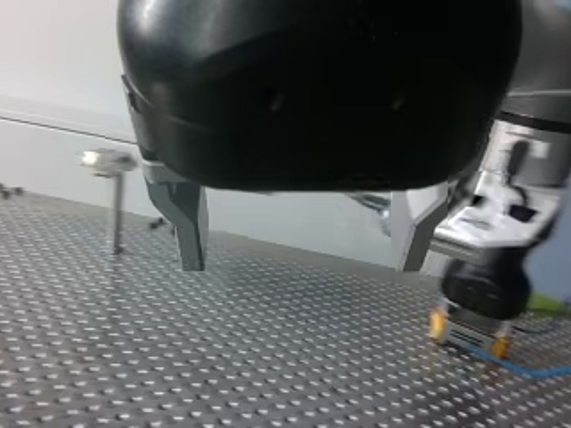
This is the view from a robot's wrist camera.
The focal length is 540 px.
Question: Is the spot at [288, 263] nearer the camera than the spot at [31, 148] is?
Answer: yes

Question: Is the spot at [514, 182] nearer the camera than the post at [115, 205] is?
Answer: yes

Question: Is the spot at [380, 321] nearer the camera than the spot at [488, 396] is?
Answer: no

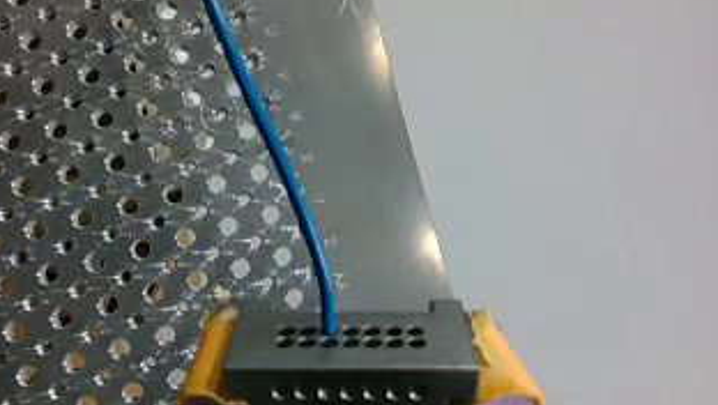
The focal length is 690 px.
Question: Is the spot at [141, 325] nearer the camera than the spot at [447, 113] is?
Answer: yes

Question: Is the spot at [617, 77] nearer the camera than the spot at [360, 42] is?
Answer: no

